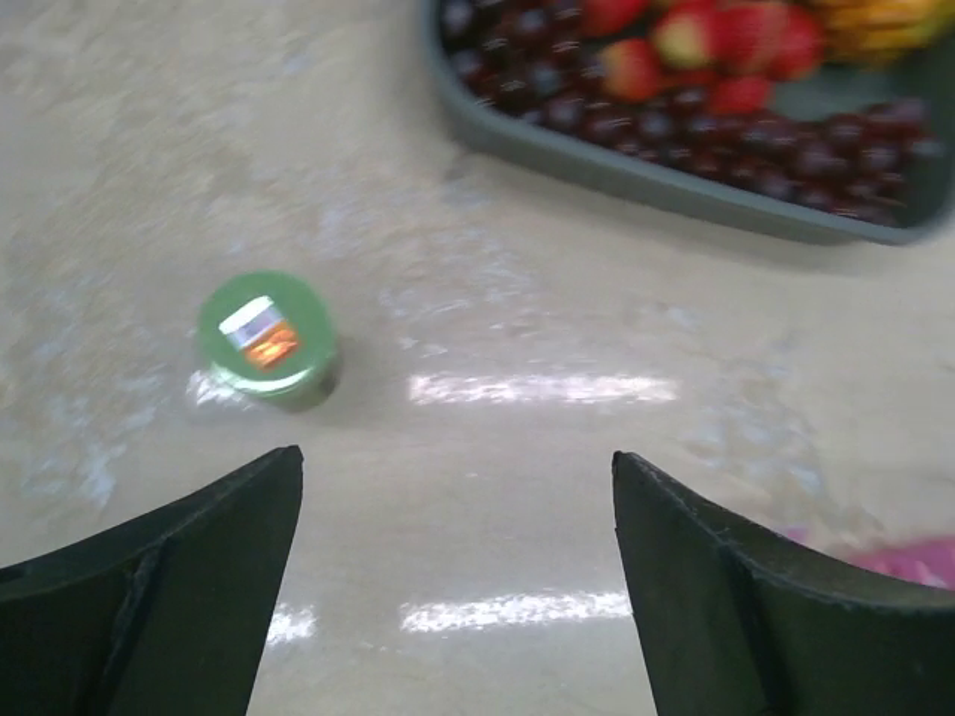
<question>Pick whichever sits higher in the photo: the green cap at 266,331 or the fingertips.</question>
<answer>The green cap at 266,331</answer>
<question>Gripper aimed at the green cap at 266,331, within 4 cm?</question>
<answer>No</answer>
